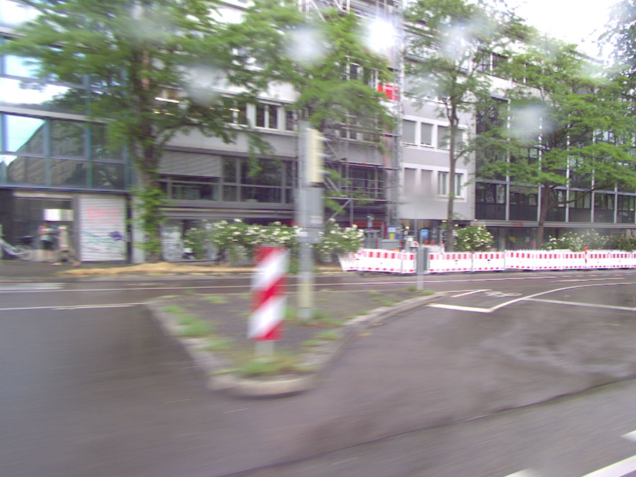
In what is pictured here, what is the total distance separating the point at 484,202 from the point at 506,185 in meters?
2.82

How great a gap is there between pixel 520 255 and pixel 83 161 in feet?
74.1

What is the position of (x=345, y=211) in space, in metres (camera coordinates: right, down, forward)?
(1.69, -1.60, 27.25)

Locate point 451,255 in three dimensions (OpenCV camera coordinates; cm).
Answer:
(684, 80, 2245)

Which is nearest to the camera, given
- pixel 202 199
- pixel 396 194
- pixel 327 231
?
pixel 327 231

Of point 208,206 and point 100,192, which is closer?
point 100,192

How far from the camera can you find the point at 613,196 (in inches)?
1683

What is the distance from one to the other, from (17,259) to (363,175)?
22.1m

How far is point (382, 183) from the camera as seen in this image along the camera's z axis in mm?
26455

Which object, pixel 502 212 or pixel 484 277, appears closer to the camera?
pixel 484 277

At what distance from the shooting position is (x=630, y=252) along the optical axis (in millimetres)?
28667

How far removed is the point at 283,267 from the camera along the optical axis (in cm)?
489

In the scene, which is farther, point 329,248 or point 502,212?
point 502,212

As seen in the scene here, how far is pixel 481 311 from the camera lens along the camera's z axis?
9.50 meters

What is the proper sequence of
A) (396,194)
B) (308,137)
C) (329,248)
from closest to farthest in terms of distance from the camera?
(308,137) < (329,248) < (396,194)

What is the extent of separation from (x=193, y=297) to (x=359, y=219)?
1941 cm

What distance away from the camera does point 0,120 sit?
1893cm

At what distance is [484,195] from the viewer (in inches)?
1607

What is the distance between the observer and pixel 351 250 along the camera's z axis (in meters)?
20.8

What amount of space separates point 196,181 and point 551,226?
3143 centimetres

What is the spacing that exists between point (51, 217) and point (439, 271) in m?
18.1

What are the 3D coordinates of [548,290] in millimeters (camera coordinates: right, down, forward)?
(7400, 1595, 13943)

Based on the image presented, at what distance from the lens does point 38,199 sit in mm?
24109
